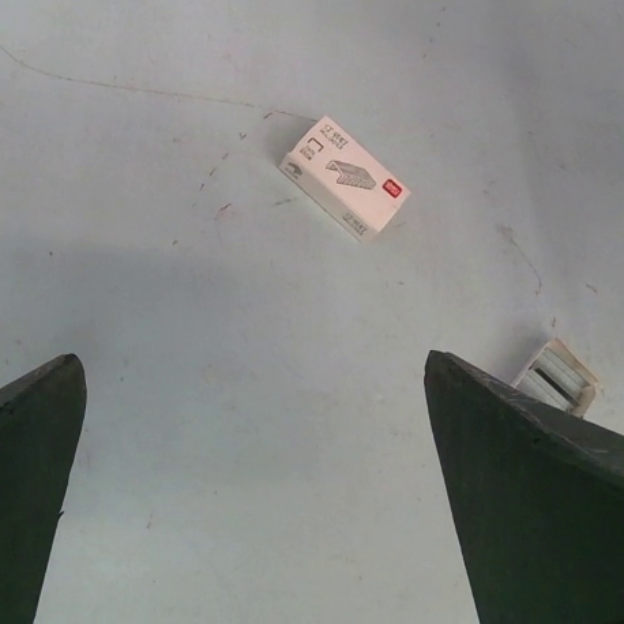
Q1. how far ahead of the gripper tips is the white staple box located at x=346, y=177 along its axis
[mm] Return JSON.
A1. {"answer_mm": 128}

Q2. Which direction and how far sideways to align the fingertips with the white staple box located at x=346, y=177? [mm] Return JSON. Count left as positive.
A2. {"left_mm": -41}

